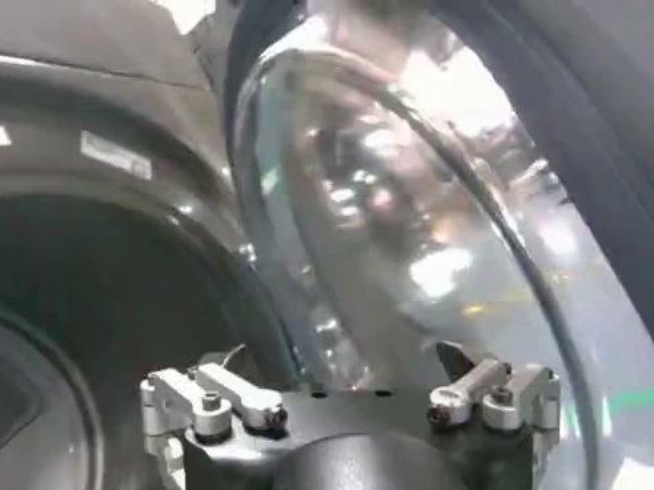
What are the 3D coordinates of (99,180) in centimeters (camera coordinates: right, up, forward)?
(-23.3, 6.6, 44.6)

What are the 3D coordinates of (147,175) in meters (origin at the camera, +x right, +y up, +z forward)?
(-0.201, 0.078, 0.487)

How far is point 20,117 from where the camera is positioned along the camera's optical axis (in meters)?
0.385

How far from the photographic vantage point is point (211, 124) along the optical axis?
1.992ft

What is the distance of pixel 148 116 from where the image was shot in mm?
497

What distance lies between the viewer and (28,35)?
0.401m

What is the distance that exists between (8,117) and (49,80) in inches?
2.15

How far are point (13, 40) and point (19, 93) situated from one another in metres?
0.048

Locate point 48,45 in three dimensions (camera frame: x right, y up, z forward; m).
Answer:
(-0.268, 0.192, 0.417)

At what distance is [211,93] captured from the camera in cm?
65.2

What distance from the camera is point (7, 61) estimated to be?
37.4 cm

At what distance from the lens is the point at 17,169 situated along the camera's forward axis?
380 mm

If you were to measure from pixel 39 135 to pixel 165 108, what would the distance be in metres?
0.165

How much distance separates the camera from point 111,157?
457mm

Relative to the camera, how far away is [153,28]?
1.925 feet

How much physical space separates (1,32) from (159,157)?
17.4 cm
